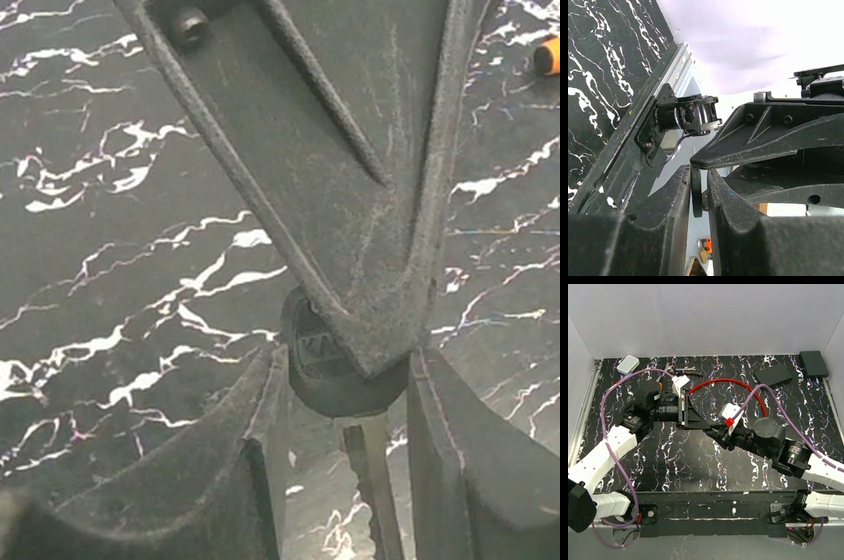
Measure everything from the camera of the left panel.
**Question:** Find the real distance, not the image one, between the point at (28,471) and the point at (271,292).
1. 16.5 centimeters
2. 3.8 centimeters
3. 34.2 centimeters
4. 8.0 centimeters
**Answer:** 1.

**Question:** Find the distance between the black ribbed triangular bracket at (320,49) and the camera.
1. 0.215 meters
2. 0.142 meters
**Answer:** 2.

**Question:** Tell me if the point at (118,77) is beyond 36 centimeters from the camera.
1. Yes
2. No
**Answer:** 1.

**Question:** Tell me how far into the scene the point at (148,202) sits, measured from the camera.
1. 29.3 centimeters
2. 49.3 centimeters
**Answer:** 2.

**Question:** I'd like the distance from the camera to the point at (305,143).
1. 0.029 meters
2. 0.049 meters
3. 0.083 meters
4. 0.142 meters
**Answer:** 4.

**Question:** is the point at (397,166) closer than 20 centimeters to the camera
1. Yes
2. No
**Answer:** 1.

